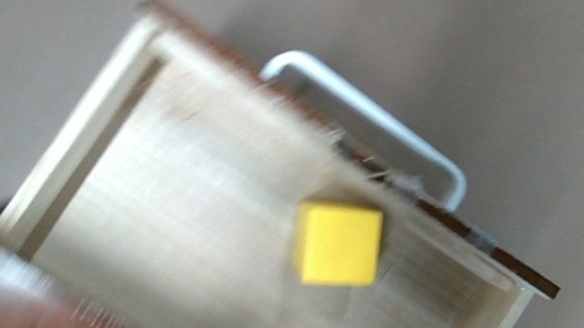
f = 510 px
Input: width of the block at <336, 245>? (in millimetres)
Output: approximately 58 millimetres
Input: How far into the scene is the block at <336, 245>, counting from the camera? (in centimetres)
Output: approximately 35.5 centimetres
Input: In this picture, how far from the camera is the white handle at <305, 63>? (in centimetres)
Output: approximately 42.2 centimetres
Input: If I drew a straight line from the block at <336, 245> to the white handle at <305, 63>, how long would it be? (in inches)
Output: approximately 6.2 inches
